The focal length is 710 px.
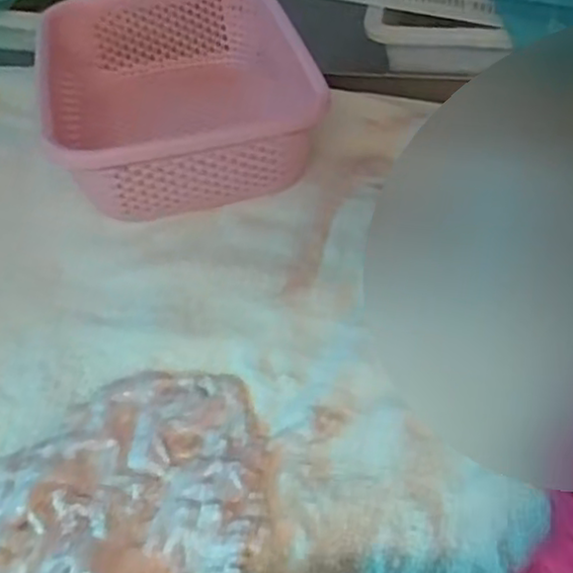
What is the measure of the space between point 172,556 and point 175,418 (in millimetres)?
99

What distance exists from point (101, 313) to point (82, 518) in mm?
175

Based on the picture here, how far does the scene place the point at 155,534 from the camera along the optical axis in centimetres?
50.2

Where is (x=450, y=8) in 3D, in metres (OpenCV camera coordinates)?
(0.189, -0.322, 0.772)

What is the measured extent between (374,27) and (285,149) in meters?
0.268

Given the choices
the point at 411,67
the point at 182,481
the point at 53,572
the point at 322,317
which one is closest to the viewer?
the point at 53,572

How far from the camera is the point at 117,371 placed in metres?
0.602

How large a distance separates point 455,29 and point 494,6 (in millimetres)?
52

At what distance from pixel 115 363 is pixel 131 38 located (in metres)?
0.429

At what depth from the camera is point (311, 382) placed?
0.570 metres

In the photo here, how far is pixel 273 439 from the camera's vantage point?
1.819 feet

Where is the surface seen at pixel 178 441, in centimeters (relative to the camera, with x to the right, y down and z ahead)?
(-7.7, 11.2, 55.4)

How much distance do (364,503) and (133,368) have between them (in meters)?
0.214

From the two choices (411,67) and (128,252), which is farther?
(411,67)

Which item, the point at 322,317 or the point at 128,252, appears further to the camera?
the point at 128,252

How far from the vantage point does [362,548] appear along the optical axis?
0.508m

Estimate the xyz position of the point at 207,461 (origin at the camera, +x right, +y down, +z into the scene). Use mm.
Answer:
(-54, 125, 544)

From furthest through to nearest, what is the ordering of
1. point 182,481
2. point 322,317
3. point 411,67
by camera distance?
point 411,67
point 322,317
point 182,481

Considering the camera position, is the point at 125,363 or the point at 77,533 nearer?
the point at 77,533

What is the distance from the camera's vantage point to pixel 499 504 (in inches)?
20.01

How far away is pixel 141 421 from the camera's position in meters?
0.571

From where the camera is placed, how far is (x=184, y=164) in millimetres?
614

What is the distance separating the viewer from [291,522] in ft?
1.662
